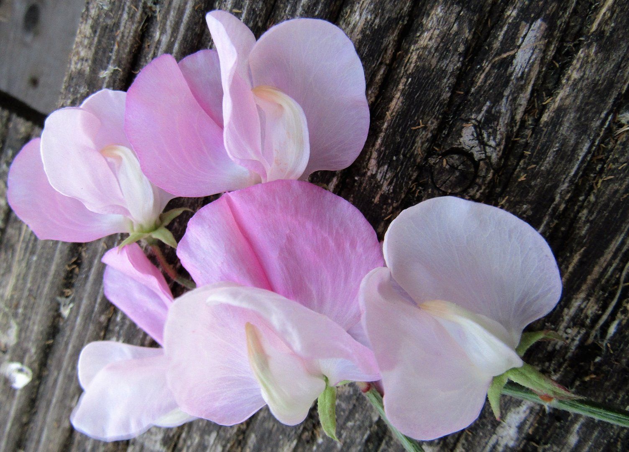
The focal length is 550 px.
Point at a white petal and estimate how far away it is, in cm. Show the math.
Position in the image: (474, 261)
Edges: (389, 227), (560, 294)
Apparent span = √((560 - 389)² + (294 - 227)²) = 184 px
Physical span ≈ 3.2 cm
Distance = focal length · physical span / apparent span = 550 · 3.2 / 184 = 9.6 cm
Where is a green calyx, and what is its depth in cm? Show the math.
Position in the image: (529, 376)
Edges: (491, 408), (563, 340)
Apparent span = √((563 - 491)² + (408 - 340)²) = 99 px
Physical span ≈ 1.7 cm
Distance = focal length · physical span / apparent span = 550 · 1.7 / 99 = 9.4 cm
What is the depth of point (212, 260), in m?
0.095
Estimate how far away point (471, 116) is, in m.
0.133
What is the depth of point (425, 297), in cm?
9.7
